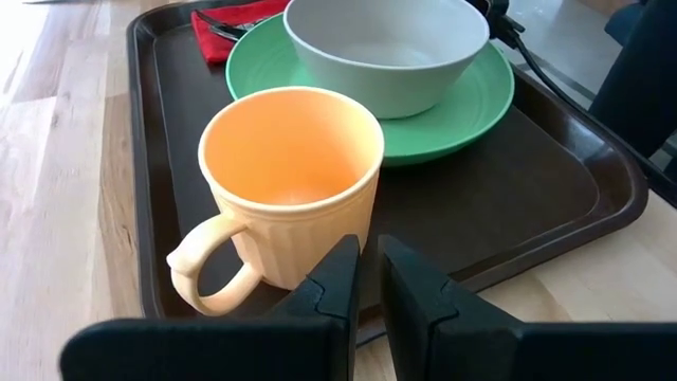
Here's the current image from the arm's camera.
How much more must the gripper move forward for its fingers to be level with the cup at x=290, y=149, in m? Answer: 0.110 metres
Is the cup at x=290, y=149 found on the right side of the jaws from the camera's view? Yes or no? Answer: no
